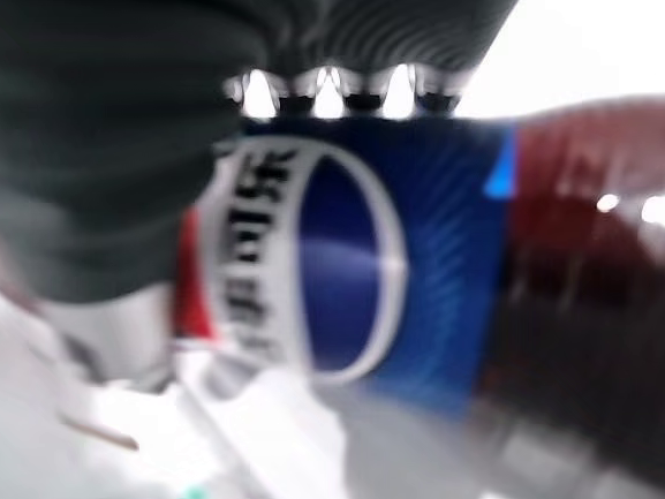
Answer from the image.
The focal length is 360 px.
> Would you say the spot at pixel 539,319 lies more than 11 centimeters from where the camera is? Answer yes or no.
no
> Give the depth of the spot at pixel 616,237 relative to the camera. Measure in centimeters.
6.9 centimeters from the camera.
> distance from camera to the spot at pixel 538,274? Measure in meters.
The camera is 0.074 meters from the spot at pixel 538,274.
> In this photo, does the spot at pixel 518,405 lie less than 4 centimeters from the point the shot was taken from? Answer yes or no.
no
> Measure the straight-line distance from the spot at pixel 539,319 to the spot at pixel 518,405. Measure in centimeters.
The distance is about 2.2 centimeters.
